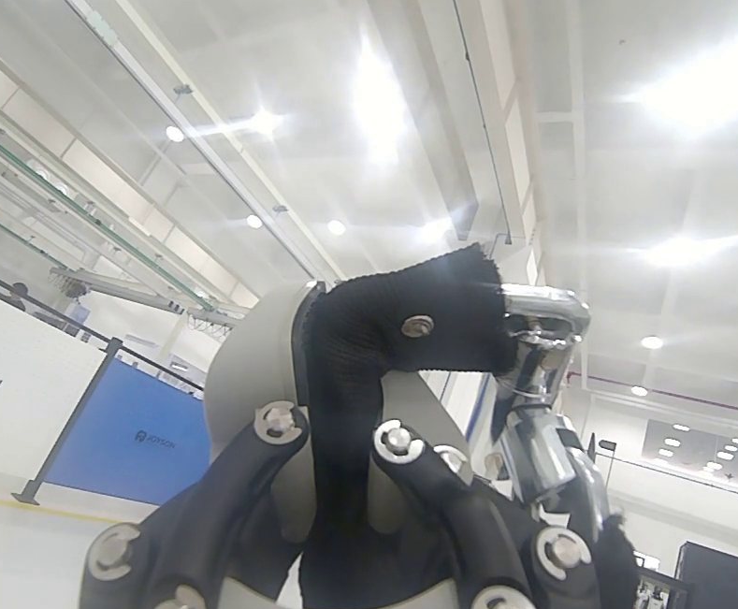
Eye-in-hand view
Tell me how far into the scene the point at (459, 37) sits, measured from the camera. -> Looks like 6.1 m.
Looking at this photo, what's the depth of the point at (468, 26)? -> Looks like 5.4 m.
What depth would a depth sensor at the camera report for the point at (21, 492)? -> It's roughly 2.6 m from the lens.
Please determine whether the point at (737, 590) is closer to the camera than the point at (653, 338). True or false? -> True
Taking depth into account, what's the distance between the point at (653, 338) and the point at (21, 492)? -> About 11.1 m apart.
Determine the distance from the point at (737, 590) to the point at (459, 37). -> They're about 6.6 m apart.
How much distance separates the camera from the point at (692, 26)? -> Looks like 5.6 m.
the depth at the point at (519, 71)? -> That's 6.6 m.
